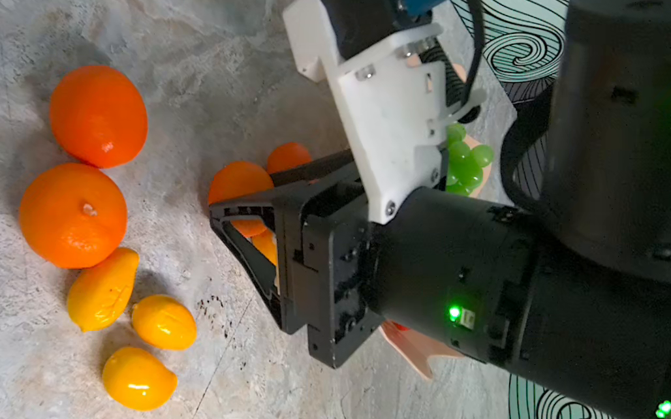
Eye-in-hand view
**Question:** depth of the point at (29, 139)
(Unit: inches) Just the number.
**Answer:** 6.7

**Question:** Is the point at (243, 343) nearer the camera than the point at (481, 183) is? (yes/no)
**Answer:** yes

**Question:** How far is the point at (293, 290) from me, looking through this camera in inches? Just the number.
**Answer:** 7.2

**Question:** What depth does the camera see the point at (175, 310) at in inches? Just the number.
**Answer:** 8.2

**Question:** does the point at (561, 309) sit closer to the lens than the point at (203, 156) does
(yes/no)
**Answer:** yes

